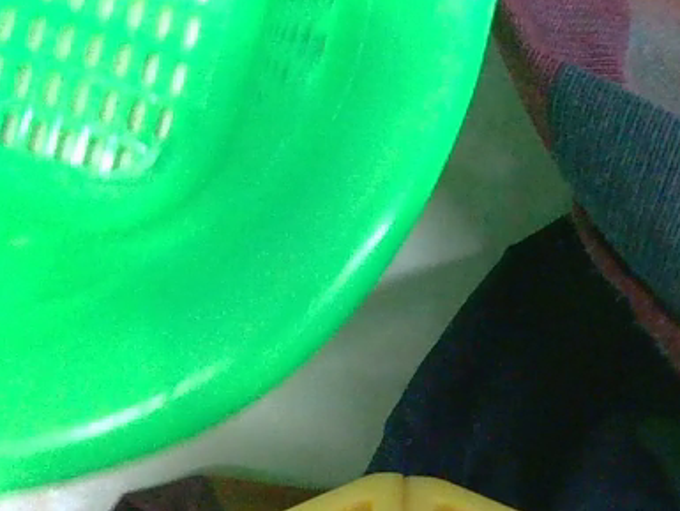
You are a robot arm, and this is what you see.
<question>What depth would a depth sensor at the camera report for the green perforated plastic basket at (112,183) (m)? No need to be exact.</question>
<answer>0.17</answer>
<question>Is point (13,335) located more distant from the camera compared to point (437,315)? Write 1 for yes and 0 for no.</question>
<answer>0</answer>
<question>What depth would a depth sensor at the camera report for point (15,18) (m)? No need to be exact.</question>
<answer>0.17</answer>
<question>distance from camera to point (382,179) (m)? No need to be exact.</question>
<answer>0.08</answer>
